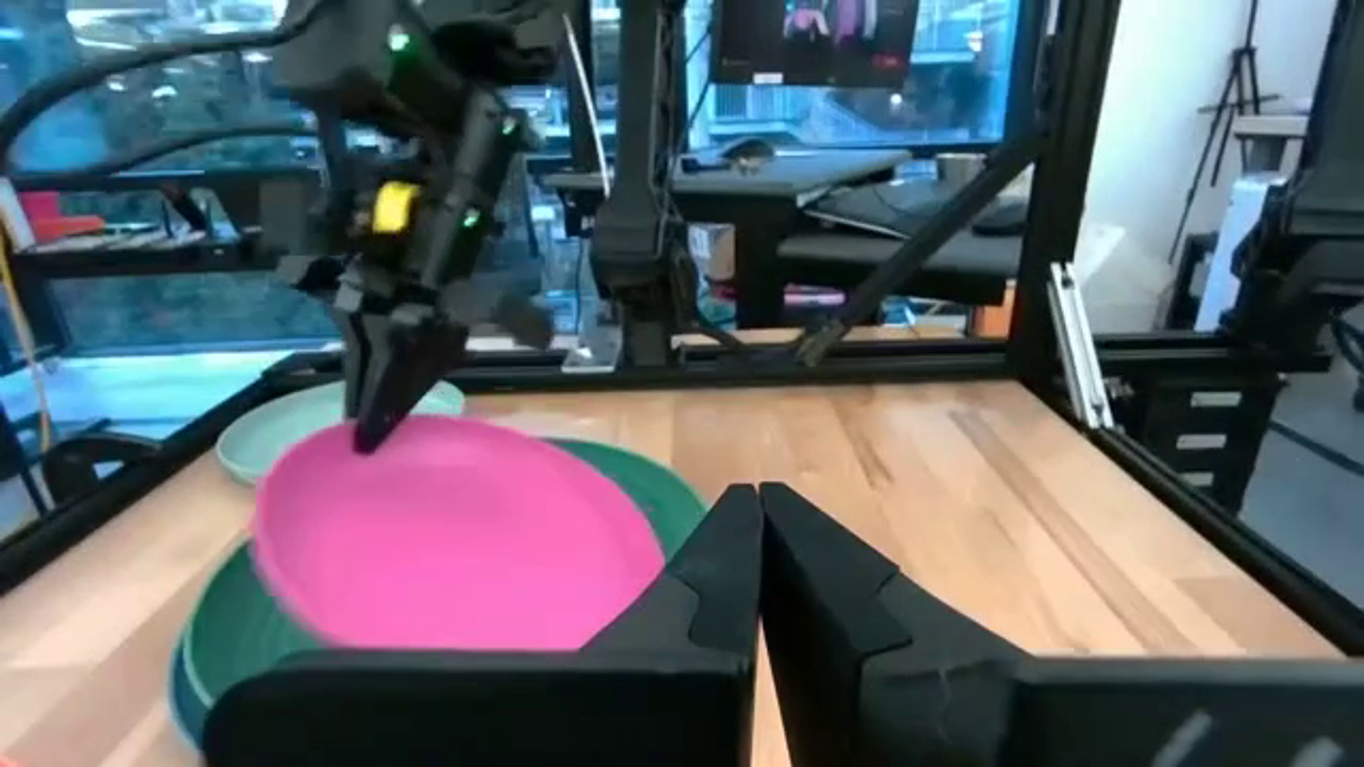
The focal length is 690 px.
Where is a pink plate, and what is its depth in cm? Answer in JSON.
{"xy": [457, 542], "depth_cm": 35.7}
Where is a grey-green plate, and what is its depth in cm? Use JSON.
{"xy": [305, 412], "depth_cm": 59.6}
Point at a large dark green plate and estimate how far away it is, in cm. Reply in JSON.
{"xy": [244, 635], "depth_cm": 32.4}
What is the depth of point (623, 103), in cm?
58.4
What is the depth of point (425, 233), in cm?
35.8
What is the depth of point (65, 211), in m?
1.951
